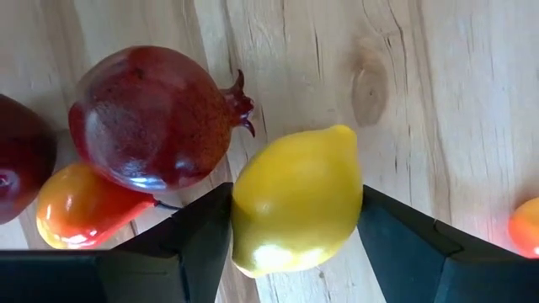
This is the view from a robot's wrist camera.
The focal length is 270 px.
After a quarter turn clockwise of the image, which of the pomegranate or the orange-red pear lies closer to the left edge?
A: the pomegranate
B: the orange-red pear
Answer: B
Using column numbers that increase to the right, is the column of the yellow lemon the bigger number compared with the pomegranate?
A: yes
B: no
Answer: A
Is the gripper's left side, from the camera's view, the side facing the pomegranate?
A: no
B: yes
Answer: B
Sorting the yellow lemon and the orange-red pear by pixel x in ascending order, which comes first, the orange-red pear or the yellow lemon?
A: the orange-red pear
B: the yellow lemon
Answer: A
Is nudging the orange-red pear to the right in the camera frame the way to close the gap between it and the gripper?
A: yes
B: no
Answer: A
